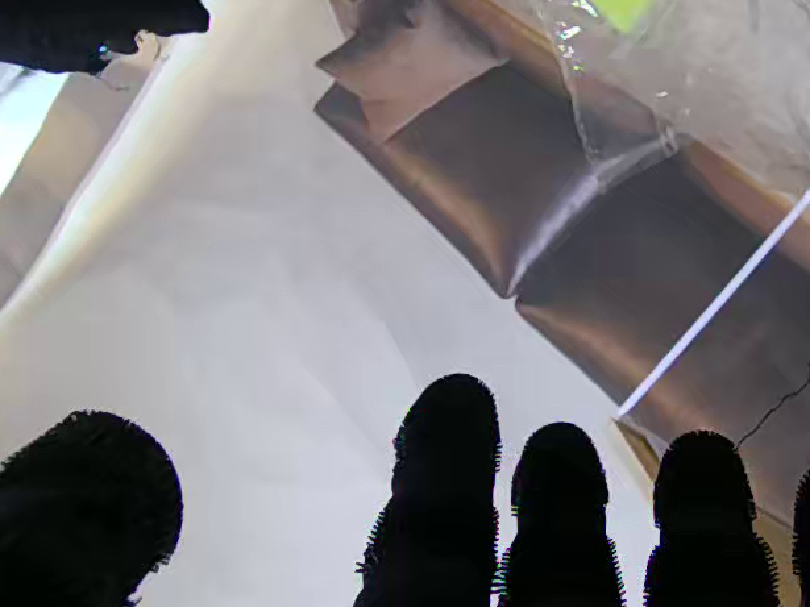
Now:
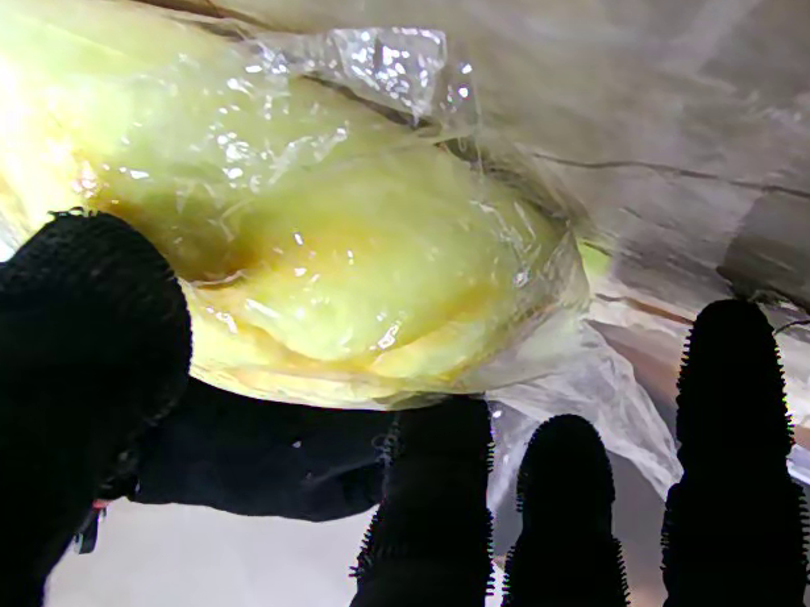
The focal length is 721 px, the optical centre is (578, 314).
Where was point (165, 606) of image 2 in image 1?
[213, 289]
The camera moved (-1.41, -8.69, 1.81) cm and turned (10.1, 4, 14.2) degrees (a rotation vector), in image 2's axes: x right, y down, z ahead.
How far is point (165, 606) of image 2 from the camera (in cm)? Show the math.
Same point in image 1: (213, 289)
Lens distortion: small
With the camera's turn undone = (213, 289) rotated by (-10.1, -4, -14.2) degrees = (161, 520)
Disparity in y = 520 - 606 = -86 px
Pixels from centre = 520 - 314 = 206 px
Depth = (focal length * move down - pixels from centre * move ahead) / disparity = (721 * (-8.69) - 206 * 1.81) / (-86) = (-6265.49 - 372.86) / (-86) = -6638.35 / (-86) = 77.2 cm
